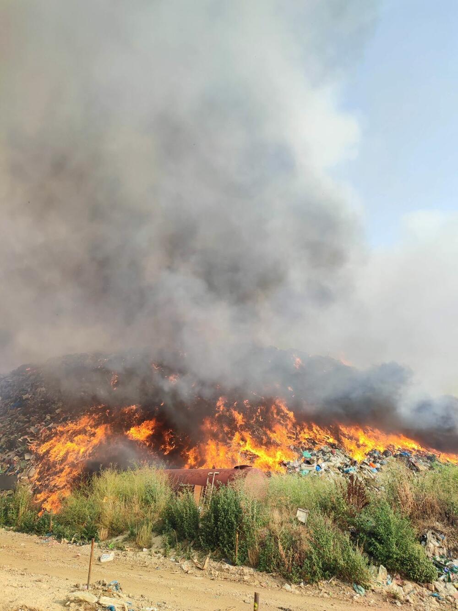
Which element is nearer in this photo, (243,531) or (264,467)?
(243,531)

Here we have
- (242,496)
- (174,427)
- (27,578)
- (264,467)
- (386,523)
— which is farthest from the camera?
(174,427)

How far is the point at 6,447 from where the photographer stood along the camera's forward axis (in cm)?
2467

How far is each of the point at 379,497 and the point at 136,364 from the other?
1310 inches

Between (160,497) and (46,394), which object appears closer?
(160,497)

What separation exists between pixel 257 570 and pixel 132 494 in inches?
293

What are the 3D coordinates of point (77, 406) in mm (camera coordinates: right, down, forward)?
(-15926, 10650, 31234)

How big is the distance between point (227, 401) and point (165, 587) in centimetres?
2707

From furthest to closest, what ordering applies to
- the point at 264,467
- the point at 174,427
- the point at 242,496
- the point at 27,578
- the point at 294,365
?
1. the point at 294,365
2. the point at 174,427
3. the point at 264,467
4. the point at 242,496
5. the point at 27,578

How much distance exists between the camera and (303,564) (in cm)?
851

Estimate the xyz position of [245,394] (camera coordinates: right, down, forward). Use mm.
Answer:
(1973, 10784, 36031)

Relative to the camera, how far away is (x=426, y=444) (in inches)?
1252

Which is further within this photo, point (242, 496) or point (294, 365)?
point (294, 365)

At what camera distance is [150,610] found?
6.21m

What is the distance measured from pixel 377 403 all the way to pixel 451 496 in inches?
1118

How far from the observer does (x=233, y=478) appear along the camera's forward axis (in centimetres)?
1489

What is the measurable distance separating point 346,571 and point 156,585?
17.3 ft

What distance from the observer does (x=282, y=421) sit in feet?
104

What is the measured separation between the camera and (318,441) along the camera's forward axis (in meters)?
28.7

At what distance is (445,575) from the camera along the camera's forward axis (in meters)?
8.31

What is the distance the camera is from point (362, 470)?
21078 millimetres

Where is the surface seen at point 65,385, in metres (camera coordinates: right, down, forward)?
(-18.86, 9.18, 34.19)

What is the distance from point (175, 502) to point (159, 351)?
30335mm
